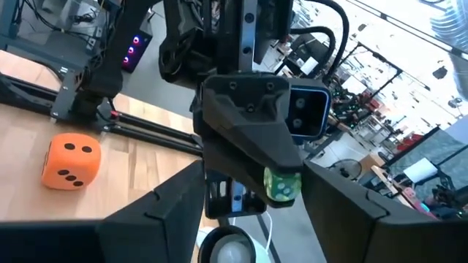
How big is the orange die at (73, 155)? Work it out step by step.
Real span ≈ 10.9 cm
Edges: (66, 189), (78, 133)
Apparent span = √((78 − 66)² + (189 − 133)²) = 57 px
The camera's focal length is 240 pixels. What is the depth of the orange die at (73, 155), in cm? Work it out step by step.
Depth = focal length × real span / apparent span = 240 × 10.9 / 57 = 45.9 cm
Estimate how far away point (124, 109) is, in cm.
73.4
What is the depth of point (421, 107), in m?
4.03
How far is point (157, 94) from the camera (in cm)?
258.7
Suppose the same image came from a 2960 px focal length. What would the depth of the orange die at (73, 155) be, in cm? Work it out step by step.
Depth = focal length × real span / apparent span = 2960 × 10.9 / 57 = 566.0 cm
